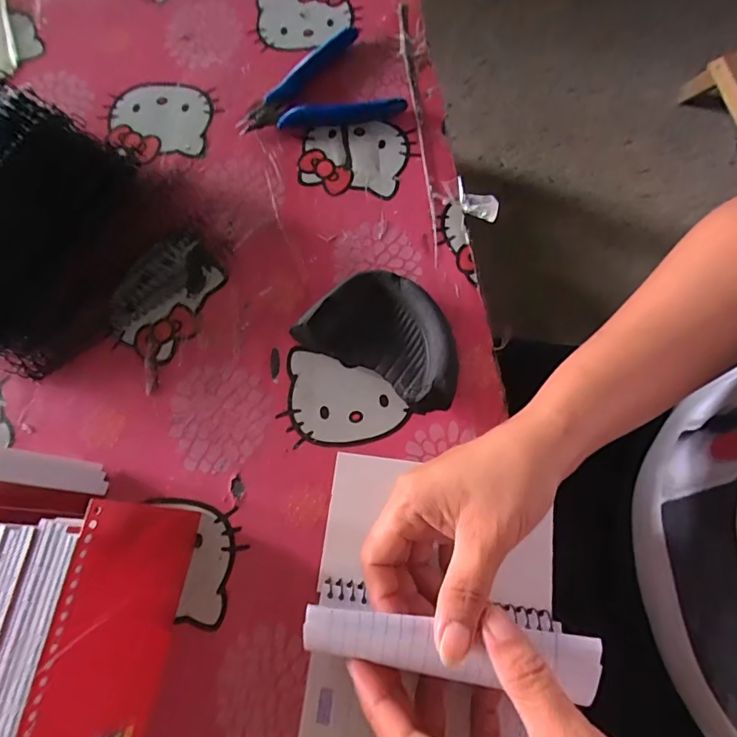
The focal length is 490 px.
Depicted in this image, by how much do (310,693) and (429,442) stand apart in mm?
150

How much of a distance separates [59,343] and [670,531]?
40.9 centimetres

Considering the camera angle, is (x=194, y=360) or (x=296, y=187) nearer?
(x=194, y=360)

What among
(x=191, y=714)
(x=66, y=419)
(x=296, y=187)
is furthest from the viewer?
(x=296, y=187)

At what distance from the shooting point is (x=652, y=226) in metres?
1.296

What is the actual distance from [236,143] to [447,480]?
292 mm

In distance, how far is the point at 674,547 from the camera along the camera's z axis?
0.298 meters

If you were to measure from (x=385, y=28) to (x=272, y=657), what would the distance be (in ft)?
1.494

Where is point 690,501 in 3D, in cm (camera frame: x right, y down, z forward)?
(19.7, 8.1, 30.1)

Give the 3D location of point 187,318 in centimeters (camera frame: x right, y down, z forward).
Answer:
(-12.2, -3.4, 33.0)

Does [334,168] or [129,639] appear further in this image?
[334,168]

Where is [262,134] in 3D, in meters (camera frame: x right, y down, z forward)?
(-0.079, -0.175, 0.368)

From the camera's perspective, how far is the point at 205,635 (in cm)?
27.6

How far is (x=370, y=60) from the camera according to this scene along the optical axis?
0.387m

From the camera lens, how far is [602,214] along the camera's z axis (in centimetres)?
130.9

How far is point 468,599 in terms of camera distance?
213 millimetres

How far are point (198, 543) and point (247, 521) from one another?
0.030 m

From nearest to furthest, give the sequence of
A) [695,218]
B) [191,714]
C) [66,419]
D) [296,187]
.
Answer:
[191,714] < [66,419] < [296,187] < [695,218]

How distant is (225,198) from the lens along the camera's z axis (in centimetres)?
35.3

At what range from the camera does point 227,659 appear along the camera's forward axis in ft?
0.890

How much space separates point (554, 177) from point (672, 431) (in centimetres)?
116.9

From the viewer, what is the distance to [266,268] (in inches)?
13.45
